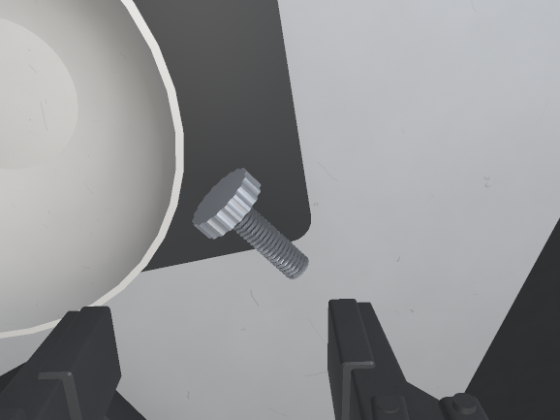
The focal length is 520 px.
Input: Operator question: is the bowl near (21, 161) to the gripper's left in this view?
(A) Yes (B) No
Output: A
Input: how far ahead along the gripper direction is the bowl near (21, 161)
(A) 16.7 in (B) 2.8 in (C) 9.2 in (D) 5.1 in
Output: D
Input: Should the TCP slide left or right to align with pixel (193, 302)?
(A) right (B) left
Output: B
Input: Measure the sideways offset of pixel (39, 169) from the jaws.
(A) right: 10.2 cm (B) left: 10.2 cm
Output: B
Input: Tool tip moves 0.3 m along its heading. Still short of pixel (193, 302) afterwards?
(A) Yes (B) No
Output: B
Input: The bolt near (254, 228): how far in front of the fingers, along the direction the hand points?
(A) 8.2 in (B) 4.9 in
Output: B
